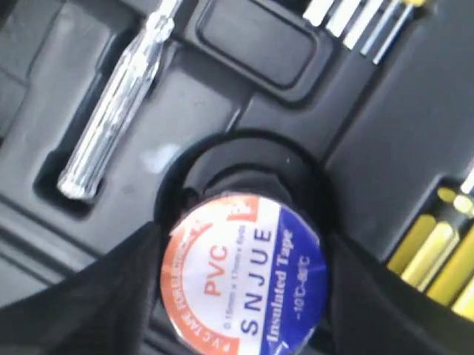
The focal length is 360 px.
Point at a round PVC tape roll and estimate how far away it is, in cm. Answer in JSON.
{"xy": [244, 270], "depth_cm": 10.6}
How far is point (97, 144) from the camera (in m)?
0.129
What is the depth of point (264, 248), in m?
0.105
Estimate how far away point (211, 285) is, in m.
0.106
